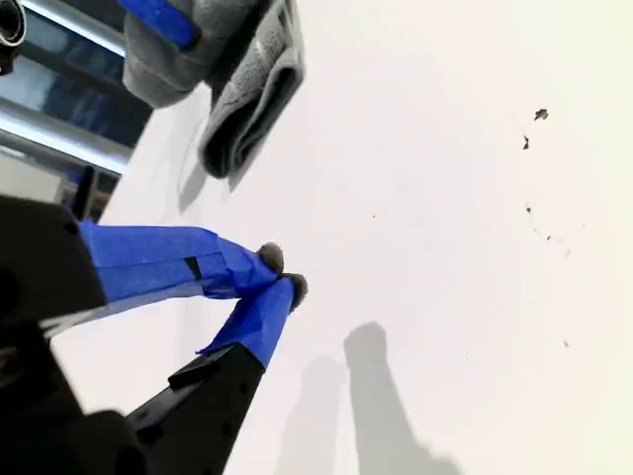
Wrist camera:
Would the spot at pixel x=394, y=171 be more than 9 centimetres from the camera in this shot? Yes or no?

Yes.

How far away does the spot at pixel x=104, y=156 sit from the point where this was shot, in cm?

198.4 centimetres.

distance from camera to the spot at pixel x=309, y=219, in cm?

20.5 centimetres.

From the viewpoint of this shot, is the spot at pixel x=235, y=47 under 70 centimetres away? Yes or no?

Yes.

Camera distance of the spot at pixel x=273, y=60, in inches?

10.9 inches.

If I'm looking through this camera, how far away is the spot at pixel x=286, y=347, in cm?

18.8 centimetres.

